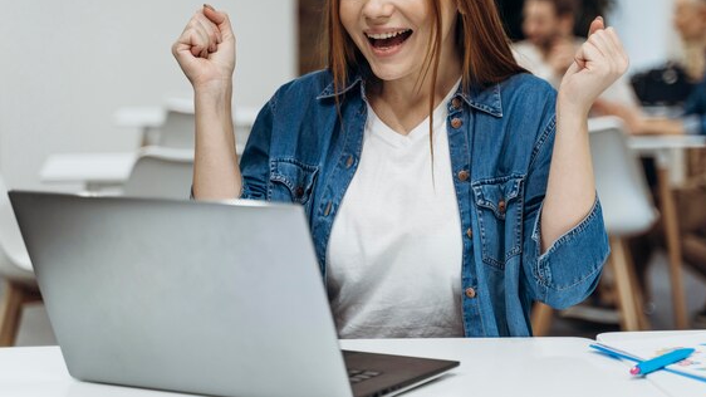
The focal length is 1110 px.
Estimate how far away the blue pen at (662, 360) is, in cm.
113.3
